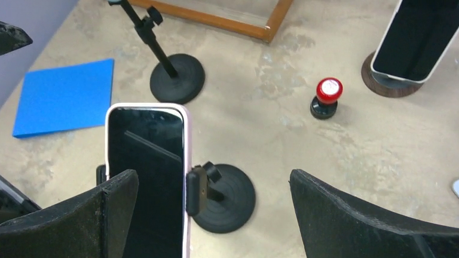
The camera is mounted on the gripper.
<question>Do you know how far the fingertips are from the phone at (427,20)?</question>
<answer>The phone at (427,20) is 35.5 centimetres away.</answer>
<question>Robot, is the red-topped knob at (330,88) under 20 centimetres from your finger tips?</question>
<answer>No.</answer>
